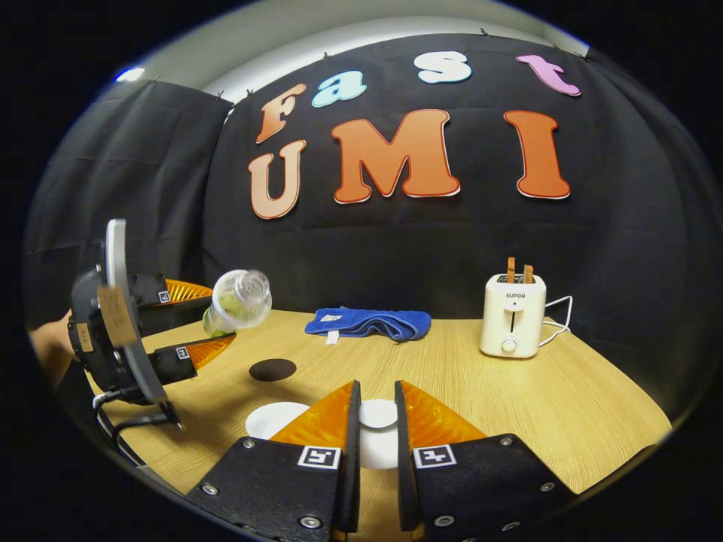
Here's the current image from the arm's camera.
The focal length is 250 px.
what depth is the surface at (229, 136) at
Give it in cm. Maybe 85.8 centimeters.
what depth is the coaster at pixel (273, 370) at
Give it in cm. Maybe 39.0 centimeters.
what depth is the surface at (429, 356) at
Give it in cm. Maybe 41.9 centimeters.
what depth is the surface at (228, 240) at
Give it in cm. Maybe 88.3 centimeters.
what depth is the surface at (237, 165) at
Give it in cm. Maybe 83.3 centimeters.
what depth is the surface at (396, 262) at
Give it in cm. Maybe 62.0 centimeters.
